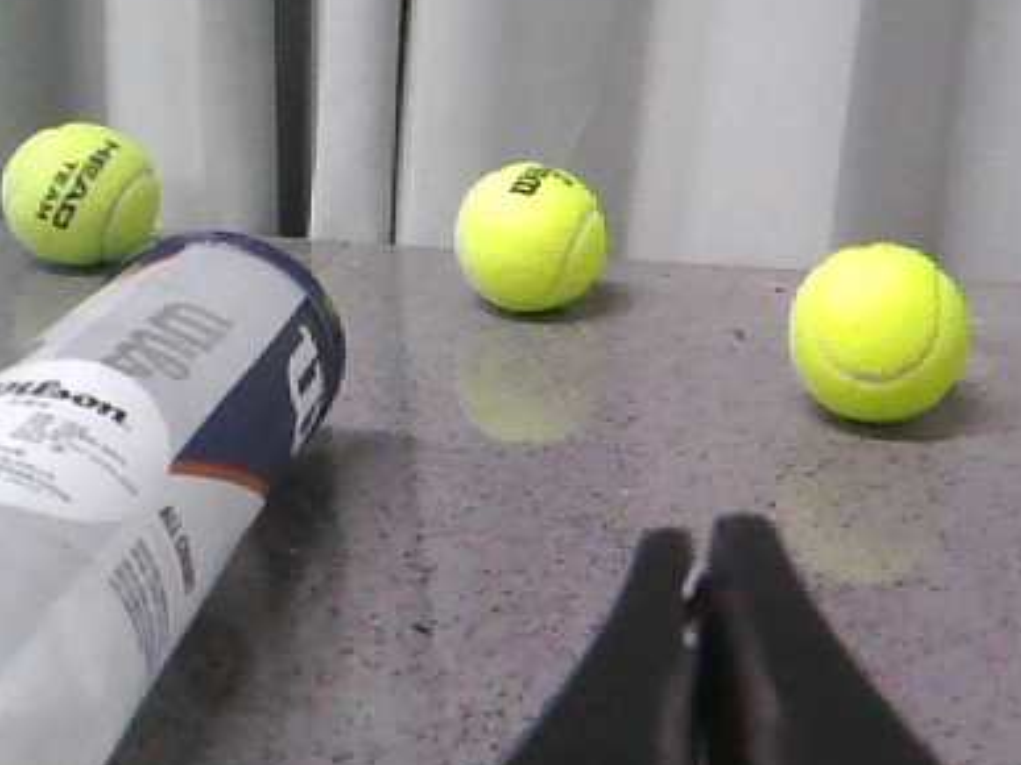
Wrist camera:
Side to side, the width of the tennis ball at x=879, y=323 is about 6.6 centimeters.
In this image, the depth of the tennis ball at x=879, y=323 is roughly 46.6 centimeters.
